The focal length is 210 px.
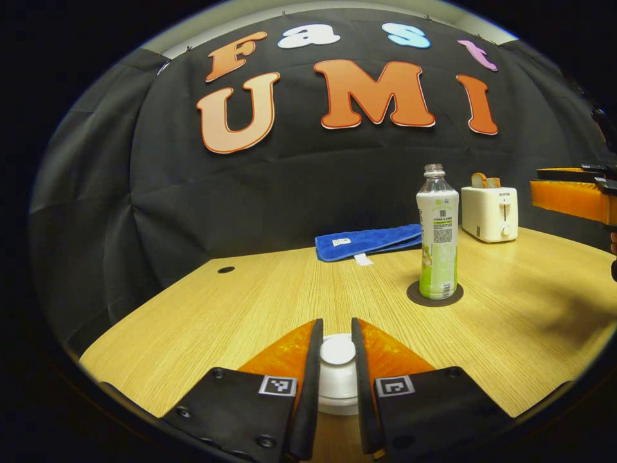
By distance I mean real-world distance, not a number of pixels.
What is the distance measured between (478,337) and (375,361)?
19.4 centimetres

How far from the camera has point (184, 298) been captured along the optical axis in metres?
0.42

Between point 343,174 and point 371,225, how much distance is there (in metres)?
0.21

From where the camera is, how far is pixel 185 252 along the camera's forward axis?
0.71 m

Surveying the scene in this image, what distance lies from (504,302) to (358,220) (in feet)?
1.70

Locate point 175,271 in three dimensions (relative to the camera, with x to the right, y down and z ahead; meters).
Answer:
(-0.558, 0.179, 0.706)

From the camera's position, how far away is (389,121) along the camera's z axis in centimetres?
51.9

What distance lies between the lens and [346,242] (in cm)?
61.7

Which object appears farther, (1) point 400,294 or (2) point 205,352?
(1) point 400,294

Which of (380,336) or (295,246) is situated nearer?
(380,336)

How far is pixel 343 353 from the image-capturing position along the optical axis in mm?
98

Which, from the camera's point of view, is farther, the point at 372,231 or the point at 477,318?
the point at 372,231

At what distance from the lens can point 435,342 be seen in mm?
177

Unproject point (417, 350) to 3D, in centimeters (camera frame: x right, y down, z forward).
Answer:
(12.1, 15.7, 17.5)

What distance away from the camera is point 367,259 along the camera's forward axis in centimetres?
52.8

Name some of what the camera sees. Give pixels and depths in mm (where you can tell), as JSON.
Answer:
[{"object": "folded blue cloth", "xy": [369, 239], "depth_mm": 597}, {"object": "uncapped water bottle", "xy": [437, 241]}, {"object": "dark round coaster", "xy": [436, 302], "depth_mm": 257}, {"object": "wooden table", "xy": [244, 308], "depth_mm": 362}, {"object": "white toaster", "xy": [490, 213], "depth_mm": 381}, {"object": "white teacup lid", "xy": [337, 370], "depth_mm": 89}]

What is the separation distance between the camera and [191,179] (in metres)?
0.63

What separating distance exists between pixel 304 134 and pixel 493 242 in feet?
2.20
